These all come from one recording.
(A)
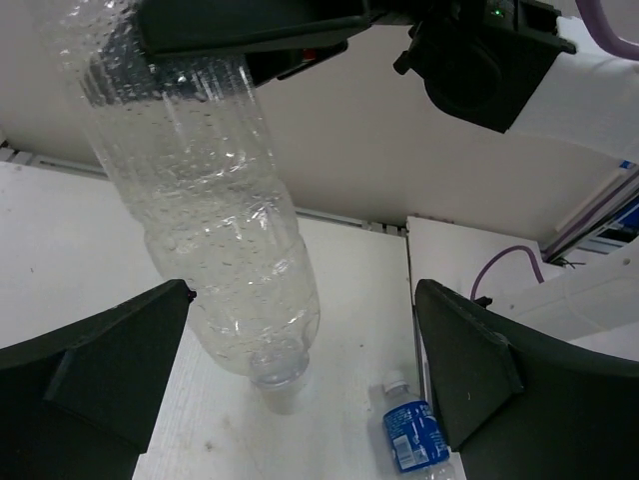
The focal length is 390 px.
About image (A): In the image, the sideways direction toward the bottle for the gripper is right.
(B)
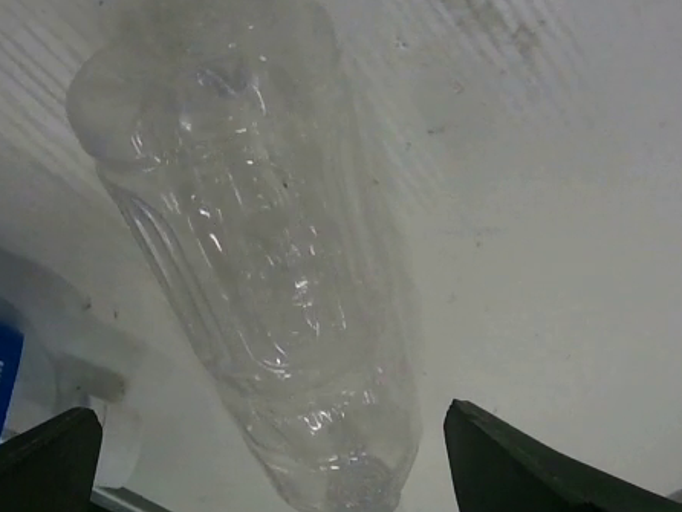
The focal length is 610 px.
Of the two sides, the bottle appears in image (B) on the left.
